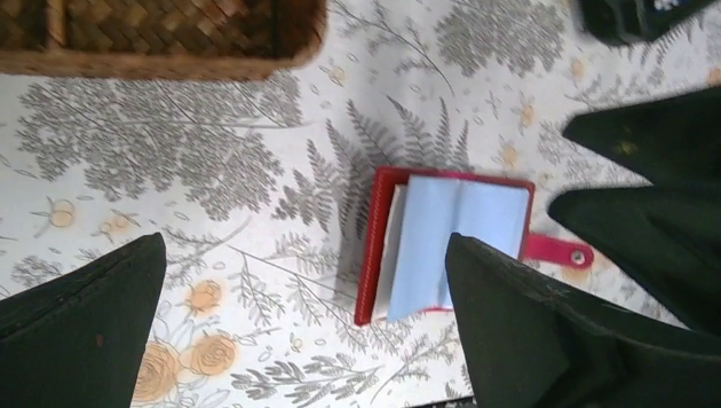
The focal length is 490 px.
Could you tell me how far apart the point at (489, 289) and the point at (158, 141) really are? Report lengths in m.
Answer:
~0.212 metres
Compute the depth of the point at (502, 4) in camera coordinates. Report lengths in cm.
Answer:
~36.0 centimetres
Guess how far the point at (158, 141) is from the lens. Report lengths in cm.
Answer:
~26.5 centimetres
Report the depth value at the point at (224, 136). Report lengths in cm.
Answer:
~28.2 centimetres
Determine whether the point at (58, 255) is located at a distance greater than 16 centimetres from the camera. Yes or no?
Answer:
yes
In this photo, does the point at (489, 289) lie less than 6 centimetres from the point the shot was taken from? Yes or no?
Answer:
no
